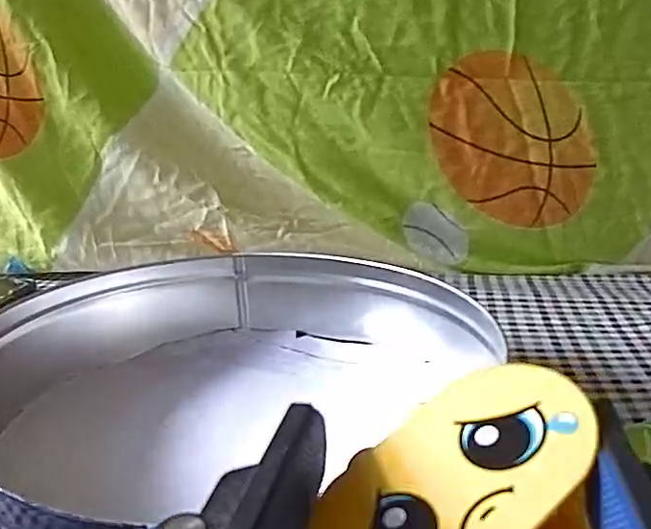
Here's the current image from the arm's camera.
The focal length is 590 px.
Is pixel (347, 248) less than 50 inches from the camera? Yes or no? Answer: Yes.
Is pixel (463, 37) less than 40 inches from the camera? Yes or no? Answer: Yes.
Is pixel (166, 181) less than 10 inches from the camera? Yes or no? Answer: No.
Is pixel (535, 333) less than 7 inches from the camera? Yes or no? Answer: No.
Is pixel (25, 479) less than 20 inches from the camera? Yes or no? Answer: Yes.
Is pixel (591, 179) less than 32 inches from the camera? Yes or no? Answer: Yes.
